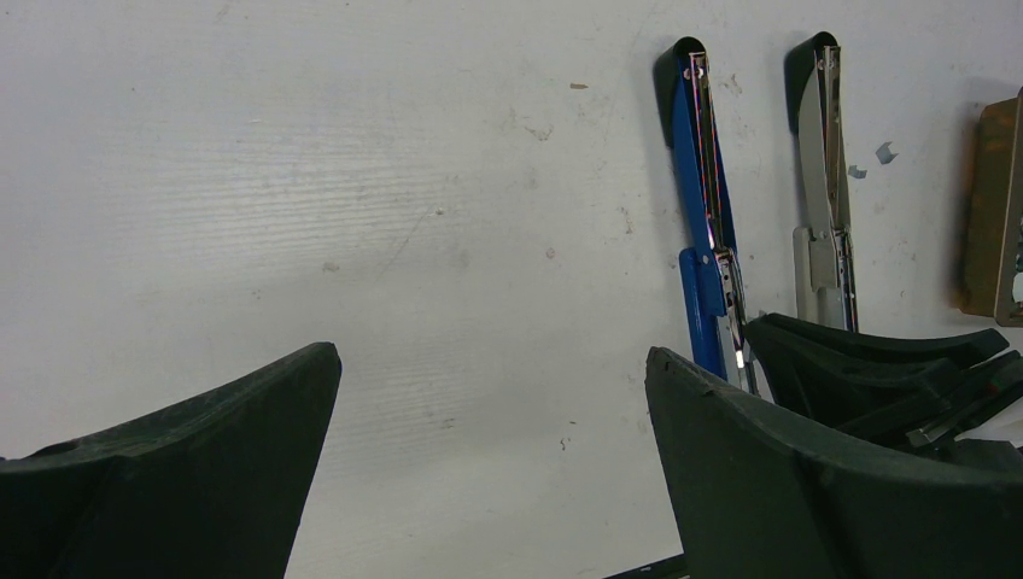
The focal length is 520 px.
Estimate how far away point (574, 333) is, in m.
0.354
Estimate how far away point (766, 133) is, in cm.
39.1
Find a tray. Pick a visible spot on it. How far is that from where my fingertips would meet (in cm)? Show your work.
Where the fingertips would meet: pixel (490, 355), depth ≈ 14.9 cm
Tray: pixel (997, 217), depth ≈ 42.9 cm
Forward = object depth - fingertip depth = 42.9 - 14.9 = 28.0 cm
Right of the fingertips ≈ 41.2 cm
Down from the fingertips ≈ -8.2 cm
Distance = sqrt(forward^2 + right^2 + down^2) = sqrt(28.0^2 + 41.2^2 + (-8.2)^2) = 50.5 cm
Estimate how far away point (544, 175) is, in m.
0.337
